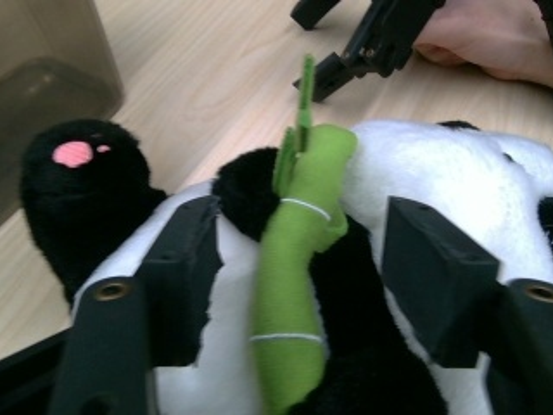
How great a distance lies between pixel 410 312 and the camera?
0.283 feet

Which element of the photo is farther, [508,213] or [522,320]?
[508,213]

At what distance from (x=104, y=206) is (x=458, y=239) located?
0.115 metres

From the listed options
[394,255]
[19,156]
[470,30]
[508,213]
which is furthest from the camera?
[470,30]

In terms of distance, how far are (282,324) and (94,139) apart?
3.72 inches

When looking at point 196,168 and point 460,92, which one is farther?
point 460,92

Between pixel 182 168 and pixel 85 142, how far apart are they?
0.132 metres

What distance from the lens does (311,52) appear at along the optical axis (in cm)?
32.6

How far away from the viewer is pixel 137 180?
14.3cm

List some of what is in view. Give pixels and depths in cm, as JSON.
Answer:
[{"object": "pink sole", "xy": [75, 154], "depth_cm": 13.2}, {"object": "green bamboo stalk", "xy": [296, 260], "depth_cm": 11.9}, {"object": "plush panda", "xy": [458, 192], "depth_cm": 12.6}]

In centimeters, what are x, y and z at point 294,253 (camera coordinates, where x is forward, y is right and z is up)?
(11.9, 0.6, -1.4)

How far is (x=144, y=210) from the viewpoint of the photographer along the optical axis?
14.4 centimetres

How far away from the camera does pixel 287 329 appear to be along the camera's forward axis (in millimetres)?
110

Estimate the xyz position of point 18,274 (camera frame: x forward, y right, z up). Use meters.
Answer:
(0.228, -0.161, -0.041)

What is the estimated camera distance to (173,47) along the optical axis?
33.6cm

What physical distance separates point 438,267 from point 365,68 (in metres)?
0.198

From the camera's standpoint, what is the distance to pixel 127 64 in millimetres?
326

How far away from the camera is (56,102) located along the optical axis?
0.240 metres
